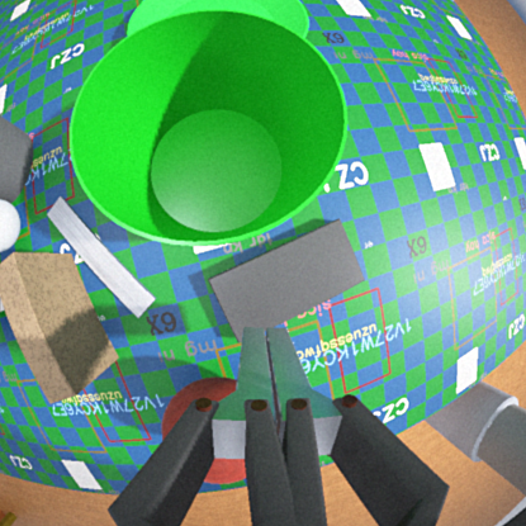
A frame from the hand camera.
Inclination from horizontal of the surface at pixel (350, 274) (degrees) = 0 degrees
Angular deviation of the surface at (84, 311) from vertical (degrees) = 0 degrees
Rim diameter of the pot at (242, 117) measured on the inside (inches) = 4.1in
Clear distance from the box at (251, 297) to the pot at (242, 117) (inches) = 0.7in
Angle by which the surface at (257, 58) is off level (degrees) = 85 degrees
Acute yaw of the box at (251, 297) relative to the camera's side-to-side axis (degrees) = 25 degrees
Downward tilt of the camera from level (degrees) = 84 degrees
